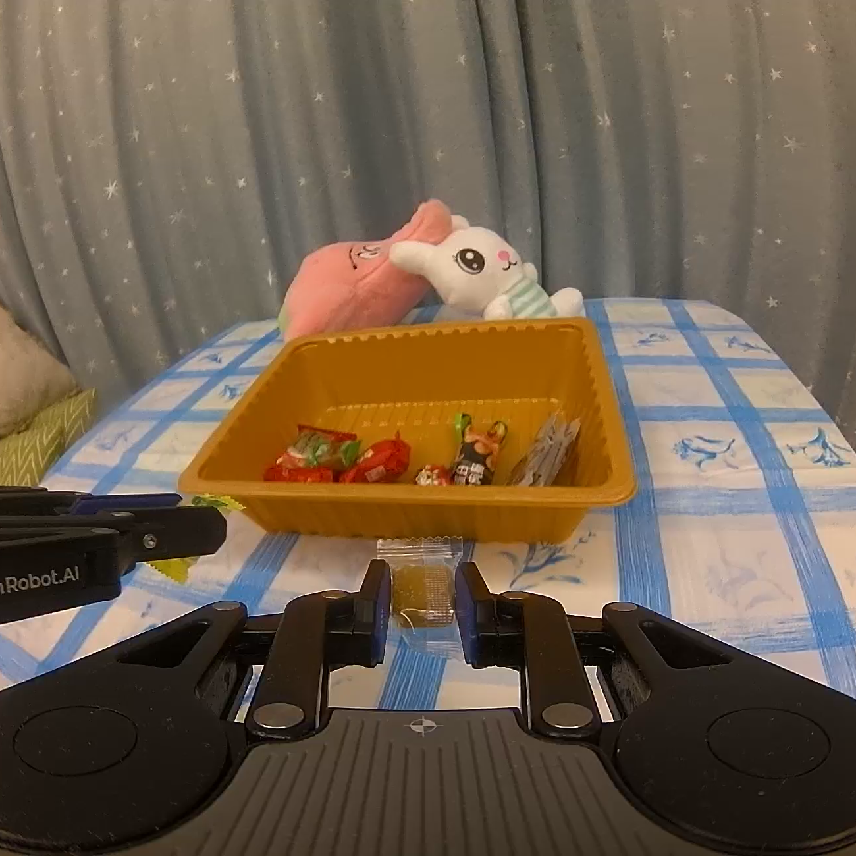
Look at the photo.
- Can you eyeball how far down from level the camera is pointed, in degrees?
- About 31 degrees.
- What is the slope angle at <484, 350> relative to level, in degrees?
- About 79 degrees.
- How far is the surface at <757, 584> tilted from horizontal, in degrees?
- About 0 degrees.
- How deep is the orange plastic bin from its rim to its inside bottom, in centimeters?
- About 6.5 centimetres.
